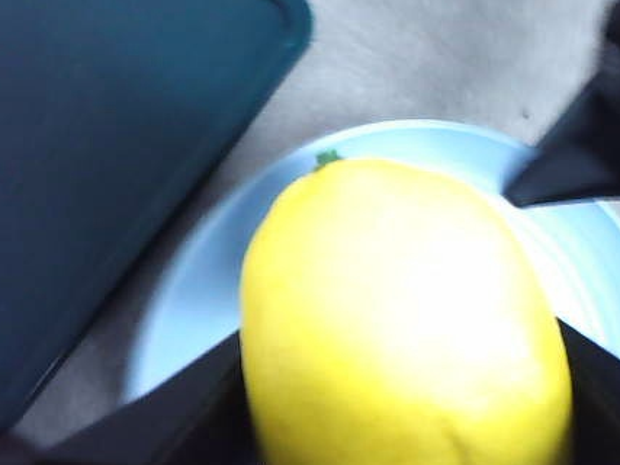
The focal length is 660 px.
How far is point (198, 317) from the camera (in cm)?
30.6
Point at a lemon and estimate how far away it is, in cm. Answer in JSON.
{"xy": [405, 369], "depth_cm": 8.4}
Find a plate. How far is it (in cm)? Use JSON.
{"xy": [596, 268], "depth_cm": 33.0}
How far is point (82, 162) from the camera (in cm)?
33.0
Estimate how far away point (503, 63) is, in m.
0.384
